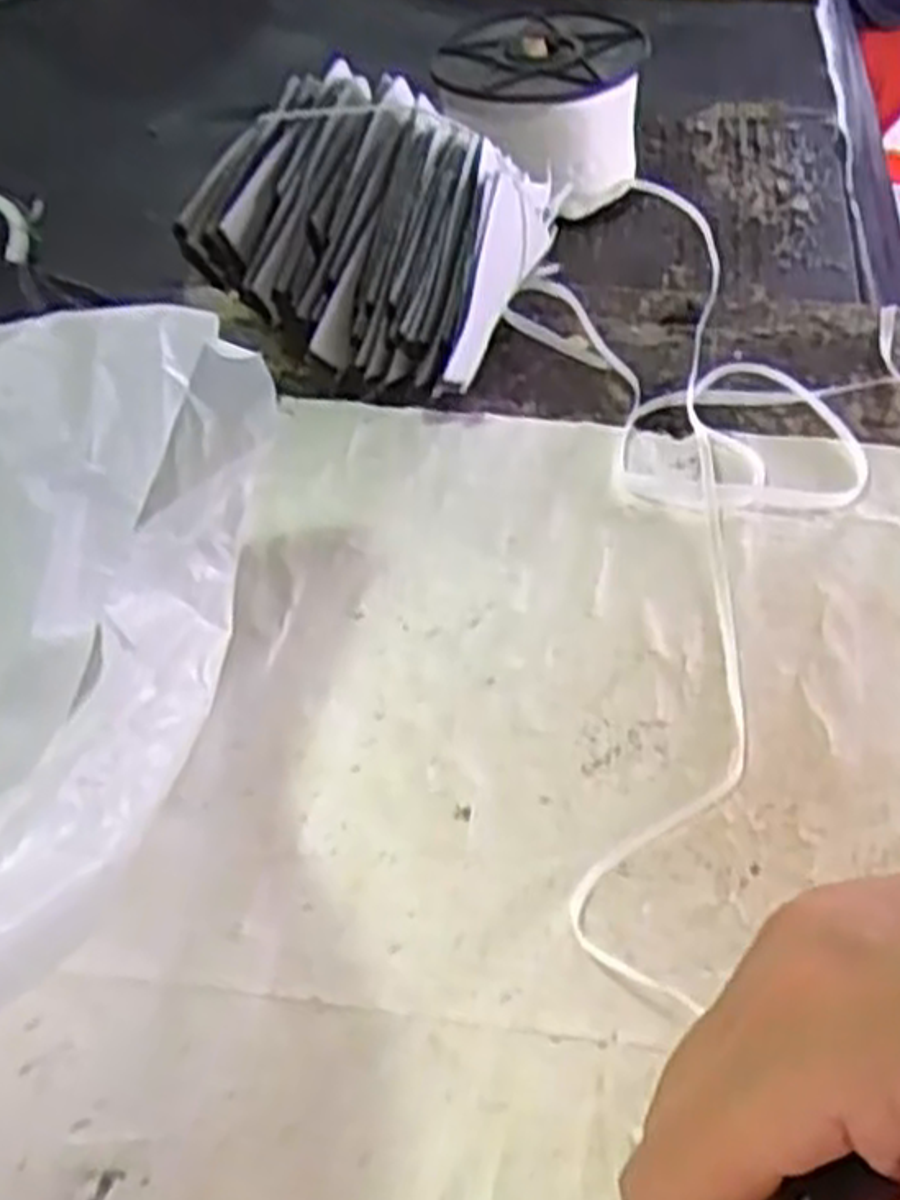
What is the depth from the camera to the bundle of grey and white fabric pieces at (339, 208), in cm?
44.8
